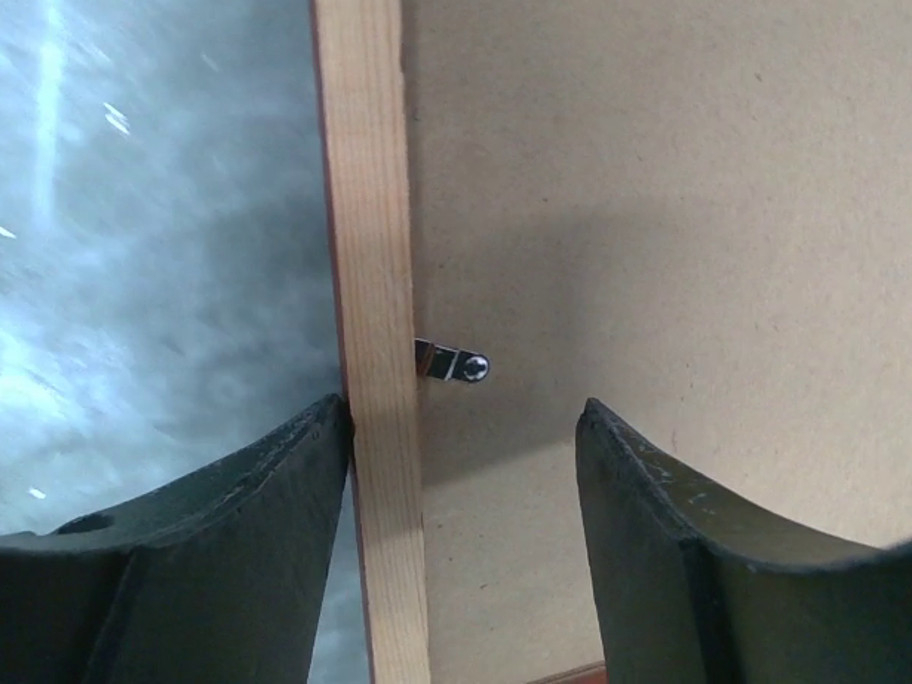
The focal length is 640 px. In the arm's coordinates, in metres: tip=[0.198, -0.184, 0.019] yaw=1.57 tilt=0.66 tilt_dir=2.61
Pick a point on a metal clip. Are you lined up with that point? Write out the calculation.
Metal clip: at (445, 364)
Spot straight below the gripper: (450, 391)
Offset right in the picture ≈ -0.001 m
Offset up in the picture ≈ 0.008 m
Picture right, in the arm's axes = (cos(yaw), sin(yaw)) = (cos(1.57), sin(1.57)) = (0.001, 1.000)
Picture up, in the arm's axes = (-sin(yaw), cos(yaw)) = (-1.000, 0.001)
Move = offset right * picture right + offset up * picture up = -0.001 * (0.001, 1.000) + 0.008 * (-1.000, 0.001) = (-0.008, -0.001) m
New position = tip + move = (0.198, -0.184) + (-0.008, -0.001) = (0.190, -0.185) m
Distance to move = sqrt((-0.008)^2 + (-0.001)^2) = 0.008 m
Lined up (within 0.02 m)? 0.008 < 0.02, so yes
